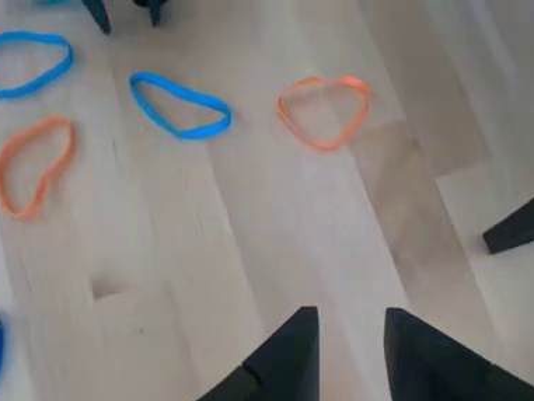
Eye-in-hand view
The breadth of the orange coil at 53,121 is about 0.041 m.
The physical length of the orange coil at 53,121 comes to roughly 0.072 m.
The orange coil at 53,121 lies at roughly 0.306 m from the camera.
